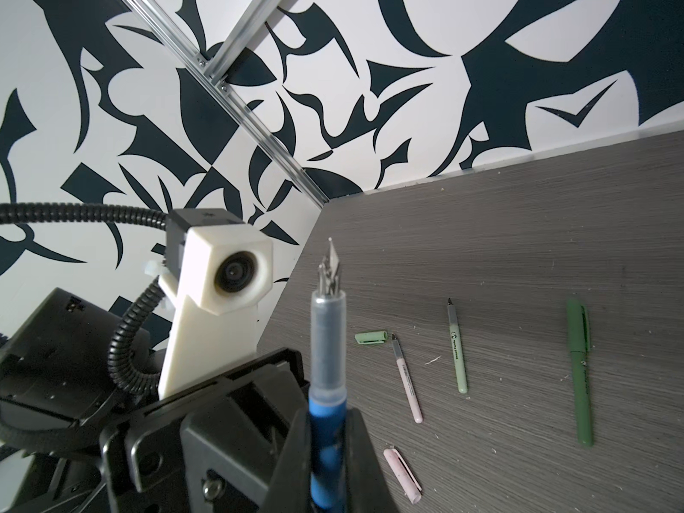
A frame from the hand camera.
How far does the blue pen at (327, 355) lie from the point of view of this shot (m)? Roughly 0.083 m.
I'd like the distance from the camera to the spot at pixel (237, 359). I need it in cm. Around 15.2 cm.
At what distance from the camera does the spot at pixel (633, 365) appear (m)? Estimated at 0.284 m.
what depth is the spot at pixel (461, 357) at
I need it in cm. 37.3 cm, roughly.
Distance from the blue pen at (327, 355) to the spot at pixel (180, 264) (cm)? The distance is about 8.4 cm.
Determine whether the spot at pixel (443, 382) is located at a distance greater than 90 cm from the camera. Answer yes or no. No
